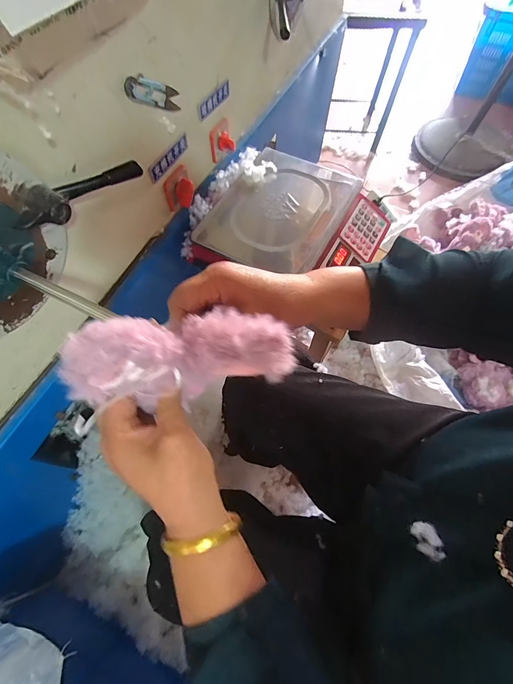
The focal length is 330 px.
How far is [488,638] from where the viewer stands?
0.503 feet

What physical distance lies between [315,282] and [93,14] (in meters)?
0.354

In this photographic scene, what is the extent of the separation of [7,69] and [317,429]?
0.485m

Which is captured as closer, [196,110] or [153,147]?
[153,147]

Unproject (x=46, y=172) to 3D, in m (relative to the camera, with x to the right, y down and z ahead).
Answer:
(-0.227, -0.183, 0.362)

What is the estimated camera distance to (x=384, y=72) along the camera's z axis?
52.90 inches

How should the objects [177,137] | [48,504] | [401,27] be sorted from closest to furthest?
1. [177,137]
2. [48,504]
3. [401,27]

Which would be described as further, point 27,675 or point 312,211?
point 312,211

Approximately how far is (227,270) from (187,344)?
0.232ft

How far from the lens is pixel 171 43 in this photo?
45.2cm

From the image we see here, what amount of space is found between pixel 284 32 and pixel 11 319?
2.072 ft

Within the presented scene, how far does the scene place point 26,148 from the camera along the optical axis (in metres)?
0.338

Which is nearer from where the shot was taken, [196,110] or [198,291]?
[198,291]

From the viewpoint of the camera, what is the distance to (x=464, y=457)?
0.718 ft

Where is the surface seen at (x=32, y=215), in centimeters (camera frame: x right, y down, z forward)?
(-23.1, -13.1, 34.6)

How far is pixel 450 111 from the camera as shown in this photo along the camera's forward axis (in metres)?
1.699

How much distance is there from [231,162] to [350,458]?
592mm

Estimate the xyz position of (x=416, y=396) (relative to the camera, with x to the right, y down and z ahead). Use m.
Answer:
(0.462, 0.156, 0.964)

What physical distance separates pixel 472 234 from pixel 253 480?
3.390ft

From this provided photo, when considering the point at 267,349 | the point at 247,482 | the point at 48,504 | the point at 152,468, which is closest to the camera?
the point at 267,349

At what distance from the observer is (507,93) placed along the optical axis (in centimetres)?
160.7

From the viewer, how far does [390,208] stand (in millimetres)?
1351

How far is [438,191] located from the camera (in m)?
1.394
